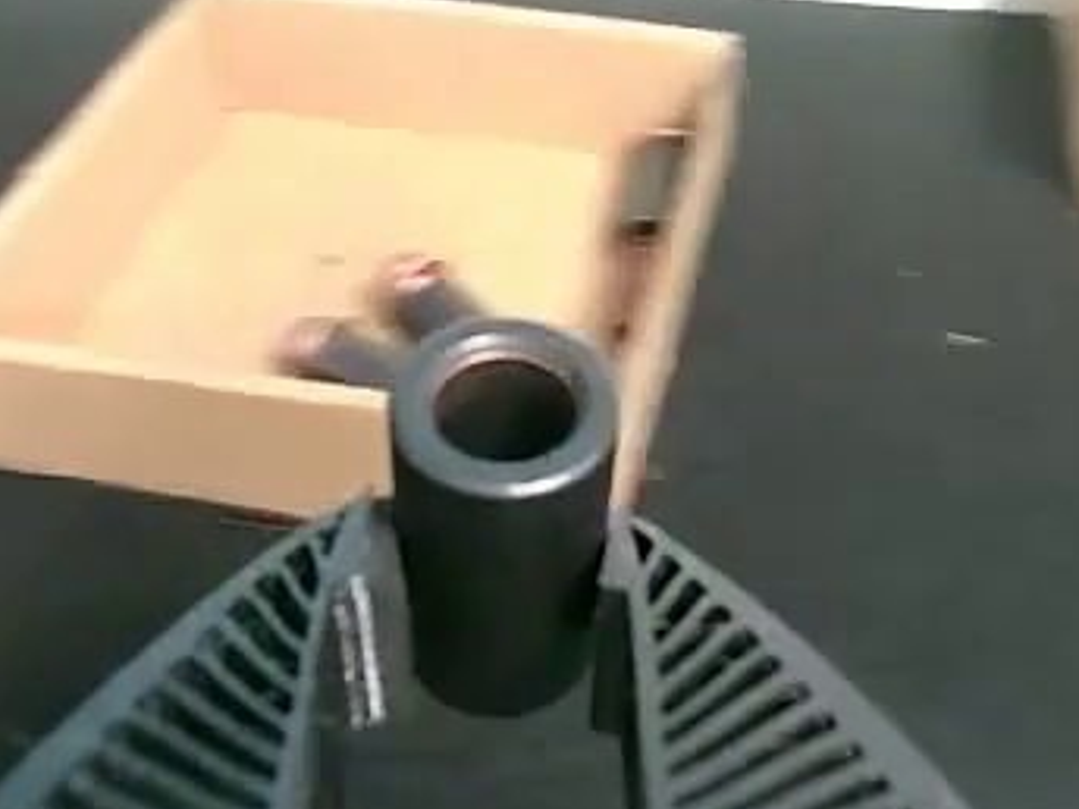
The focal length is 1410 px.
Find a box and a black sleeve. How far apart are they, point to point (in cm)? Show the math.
Box: pixel (48, 283), depth ≈ 34.2 cm
Black sleeve: pixel (497, 493), depth ≈ 10.7 cm
Offset in the image plane ≈ 12.5 cm
Depth offset = 34.2 − 10.7 = 23.5 cm
Straight-line distance = √(offset in the image plane² + depth offset²) = √(12.5² + 23.5²) = 26.6 cm
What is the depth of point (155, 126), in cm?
38.9
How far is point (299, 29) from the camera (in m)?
0.404
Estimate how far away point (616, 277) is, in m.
0.376
